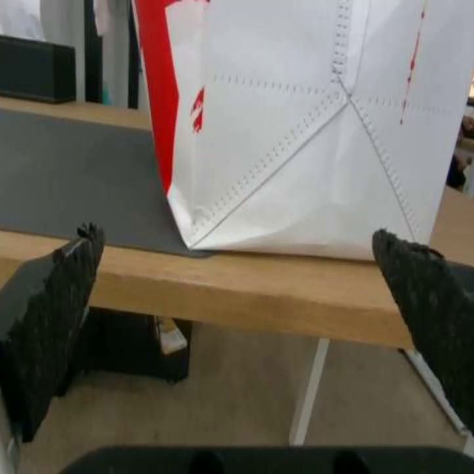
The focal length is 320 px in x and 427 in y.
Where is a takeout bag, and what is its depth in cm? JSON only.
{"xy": [305, 116], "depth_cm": 20.9}
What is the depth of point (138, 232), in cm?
24.9
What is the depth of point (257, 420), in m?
1.162
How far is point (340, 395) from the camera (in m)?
1.294
